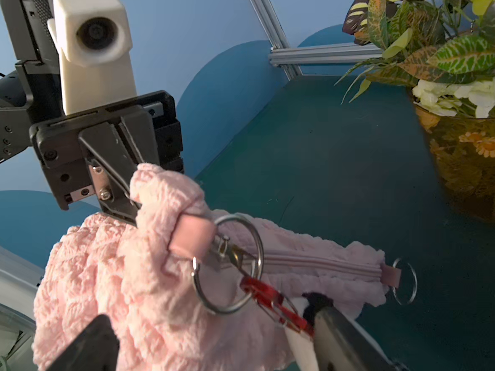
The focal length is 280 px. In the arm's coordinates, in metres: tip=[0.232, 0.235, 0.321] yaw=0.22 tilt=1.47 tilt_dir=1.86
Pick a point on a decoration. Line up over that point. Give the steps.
Decoration: at (491, 30)
Where the gripper would land: below the image
Offset right in the image ≈ 0.217 m
Offset up in the image ≈ 0.196 m
Image right, in the arm's axes = (cos(yaw), sin(yaw)) = (cos(0.22), sin(0.22)) = (0.976, 0.218)
Image up, in the arm's axes = (-sin(yaw), cos(yaw)) = (-0.218, 0.976)
Move = offset right × image right + offset up × image up = 0.217 × (0.976, 0.218) + 0.196 × (-0.218, 0.976) = (0.169, 0.239) m
Target = tip + move = (0.232, 0.235) + (0.169, 0.239) = (0.401, 0.474) m
Length of the move = √(0.169² + 0.239²) = 0.293 m
Lined up already (within 0.02 m)? 0.293 ≥ 0.02, so no
